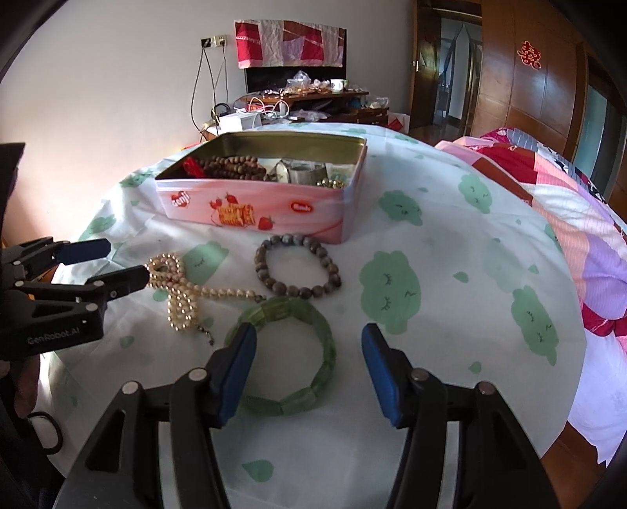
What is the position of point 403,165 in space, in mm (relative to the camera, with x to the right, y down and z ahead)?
(131, -137, 285)

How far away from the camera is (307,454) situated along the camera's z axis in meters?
0.082

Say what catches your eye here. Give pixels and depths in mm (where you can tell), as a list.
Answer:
- pearl necklace (184, 290)
- pink open tin (274, 212): 181 mm
- grey-brown bead bracelet (298, 266)
- green bangle (290, 352)
- patchwork quilt (568, 188)

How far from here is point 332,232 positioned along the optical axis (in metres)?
0.179

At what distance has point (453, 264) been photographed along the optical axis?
0.533 ft

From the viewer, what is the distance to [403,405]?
0.063 metres

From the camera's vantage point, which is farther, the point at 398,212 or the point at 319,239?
the point at 398,212

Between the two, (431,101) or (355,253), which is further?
(431,101)

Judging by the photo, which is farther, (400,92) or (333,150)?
(400,92)

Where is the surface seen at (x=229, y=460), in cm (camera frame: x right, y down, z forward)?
(-3.4, 8.7, 7.8)

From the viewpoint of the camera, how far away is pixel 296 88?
1210mm

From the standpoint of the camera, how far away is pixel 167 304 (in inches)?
5.89

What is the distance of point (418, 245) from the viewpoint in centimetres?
17.9

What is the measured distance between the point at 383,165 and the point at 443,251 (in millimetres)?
166

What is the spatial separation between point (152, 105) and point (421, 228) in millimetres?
1563

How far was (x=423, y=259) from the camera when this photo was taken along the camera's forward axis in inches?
6.62

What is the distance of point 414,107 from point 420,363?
134.43 inches

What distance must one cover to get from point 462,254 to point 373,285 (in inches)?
3.52
